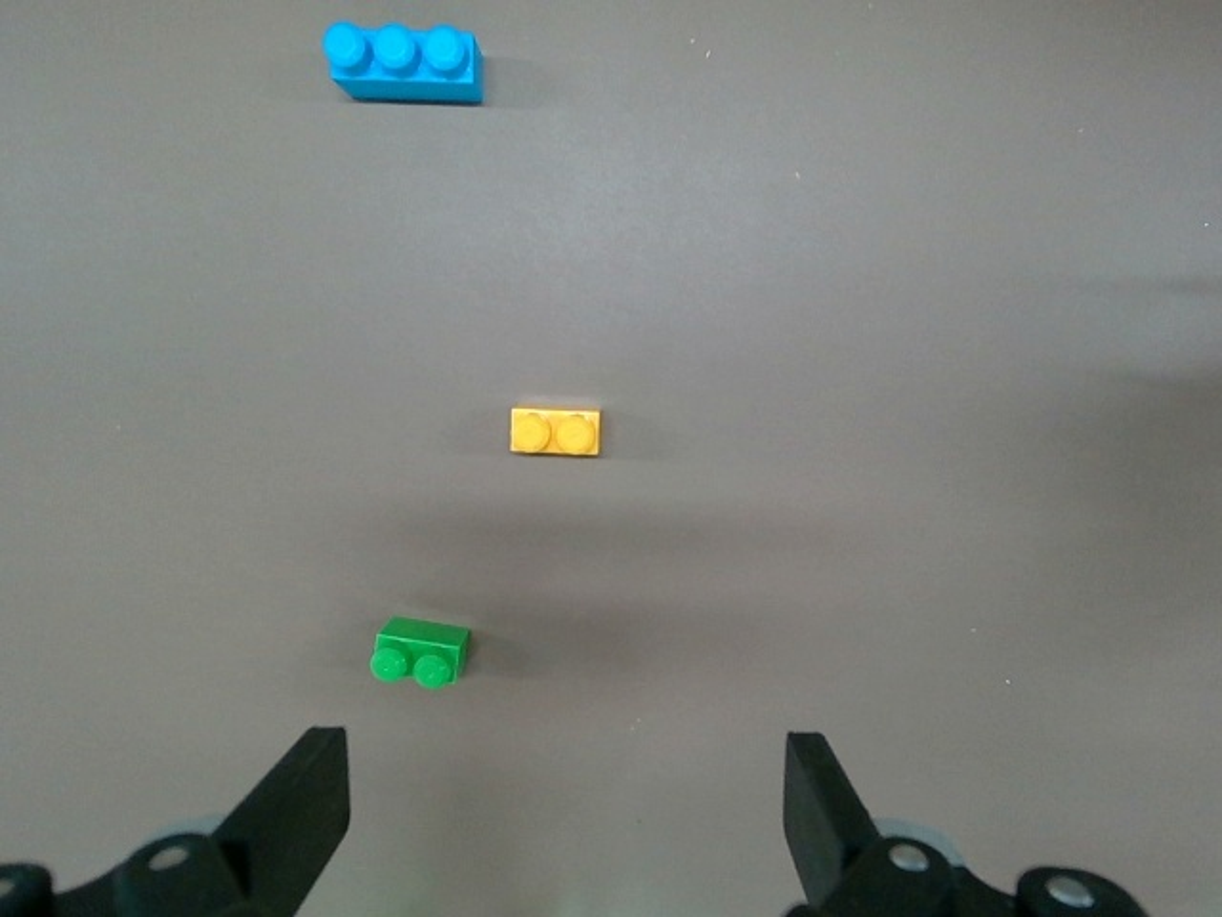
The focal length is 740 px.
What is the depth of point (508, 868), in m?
0.628
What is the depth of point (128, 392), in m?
0.547
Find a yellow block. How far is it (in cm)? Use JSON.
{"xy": [541, 430], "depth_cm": 52.2}
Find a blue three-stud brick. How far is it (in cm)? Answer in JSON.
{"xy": [392, 62], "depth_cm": 45.1}
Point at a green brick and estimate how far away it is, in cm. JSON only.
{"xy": [426, 650], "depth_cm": 54.1}
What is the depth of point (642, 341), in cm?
54.2
